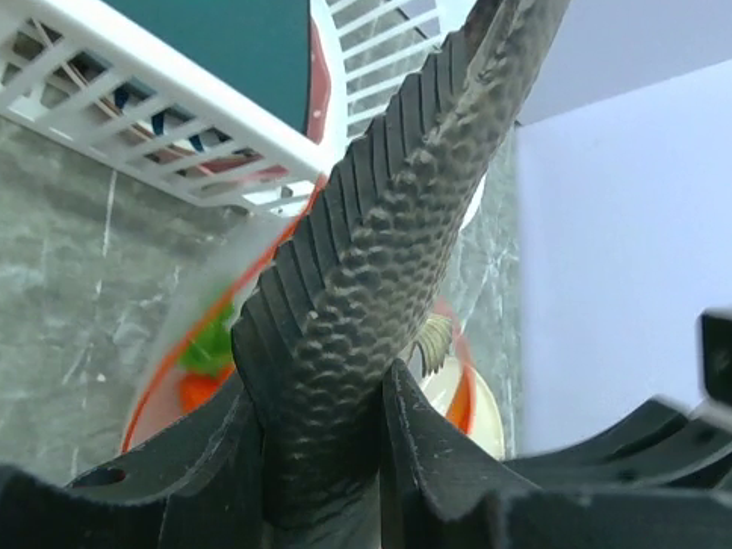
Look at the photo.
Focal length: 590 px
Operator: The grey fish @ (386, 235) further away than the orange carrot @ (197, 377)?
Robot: No
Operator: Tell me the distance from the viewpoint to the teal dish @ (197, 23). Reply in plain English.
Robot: It's about 34.7cm away.
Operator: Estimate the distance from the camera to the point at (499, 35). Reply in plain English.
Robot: Around 11.0cm.
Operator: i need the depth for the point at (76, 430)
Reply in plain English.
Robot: About 33.9cm from the camera.
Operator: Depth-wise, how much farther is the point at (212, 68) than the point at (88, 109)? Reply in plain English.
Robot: About 4.8cm.
